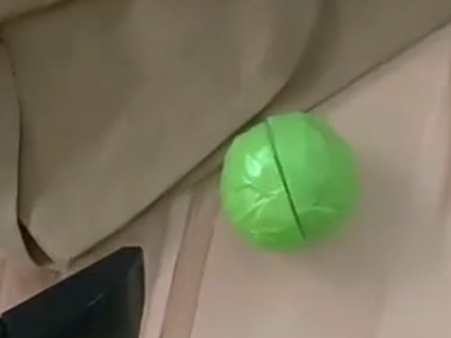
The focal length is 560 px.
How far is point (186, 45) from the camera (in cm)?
22.8
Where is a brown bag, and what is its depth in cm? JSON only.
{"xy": [11, 31], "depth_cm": 21.8}
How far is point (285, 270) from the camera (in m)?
0.236
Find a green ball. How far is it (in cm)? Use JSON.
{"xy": [288, 186], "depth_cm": 19.7}
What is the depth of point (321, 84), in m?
0.234
